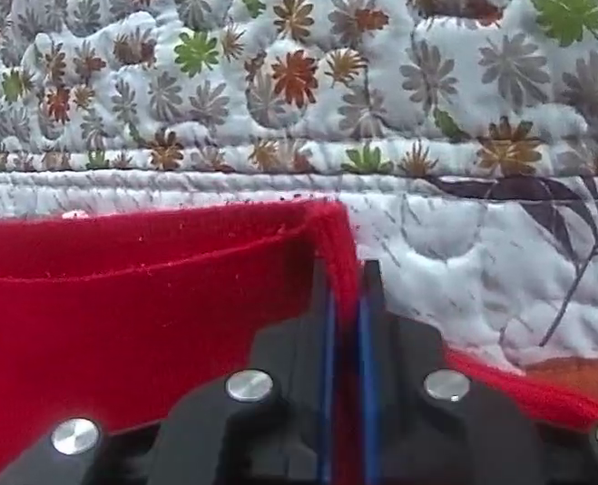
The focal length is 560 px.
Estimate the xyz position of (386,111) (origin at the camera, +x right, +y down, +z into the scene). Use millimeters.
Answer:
(19, -29, 120)

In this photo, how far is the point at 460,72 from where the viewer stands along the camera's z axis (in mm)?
108

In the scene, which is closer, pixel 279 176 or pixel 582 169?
pixel 582 169

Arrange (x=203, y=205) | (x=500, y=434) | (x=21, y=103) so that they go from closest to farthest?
1. (x=500, y=434)
2. (x=203, y=205)
3. (x=21, y=103)

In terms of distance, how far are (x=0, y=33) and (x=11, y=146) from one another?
1.82 inches

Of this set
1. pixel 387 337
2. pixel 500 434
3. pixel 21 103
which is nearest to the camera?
pixel 500 434

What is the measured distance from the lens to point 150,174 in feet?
0.542

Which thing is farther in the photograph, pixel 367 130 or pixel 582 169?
pixel 367 130

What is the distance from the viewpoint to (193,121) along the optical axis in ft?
0.499

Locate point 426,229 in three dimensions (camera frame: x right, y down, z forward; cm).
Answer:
(2.9, -0.3, 12.3)

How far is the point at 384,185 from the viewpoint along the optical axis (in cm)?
12.6

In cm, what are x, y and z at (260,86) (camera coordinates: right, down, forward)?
(-1.0, -3.9, 13.6)

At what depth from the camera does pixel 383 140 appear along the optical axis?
0.123 m

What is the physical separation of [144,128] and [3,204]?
9.5 centimetres

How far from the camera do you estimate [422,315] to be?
12.8 centimetres

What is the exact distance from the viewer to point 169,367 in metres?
0.148

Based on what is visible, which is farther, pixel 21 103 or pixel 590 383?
pixel 21 103

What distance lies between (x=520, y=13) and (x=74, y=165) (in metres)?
0.152

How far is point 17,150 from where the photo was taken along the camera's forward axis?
20.2 centimetres

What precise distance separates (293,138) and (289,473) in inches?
3.46

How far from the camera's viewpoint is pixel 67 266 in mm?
172

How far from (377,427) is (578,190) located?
64 millimetres

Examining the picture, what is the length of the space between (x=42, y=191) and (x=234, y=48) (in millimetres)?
106
